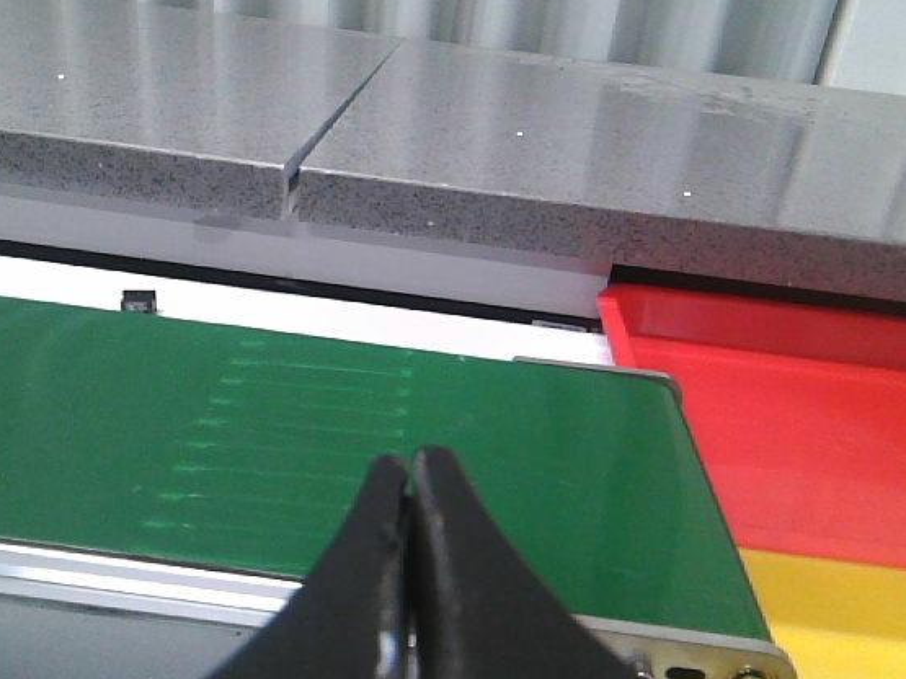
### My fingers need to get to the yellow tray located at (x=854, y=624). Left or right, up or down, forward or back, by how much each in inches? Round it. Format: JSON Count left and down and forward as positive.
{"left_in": -7, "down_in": 7, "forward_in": 7}

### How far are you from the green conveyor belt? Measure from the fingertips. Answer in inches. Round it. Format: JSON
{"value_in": 9}

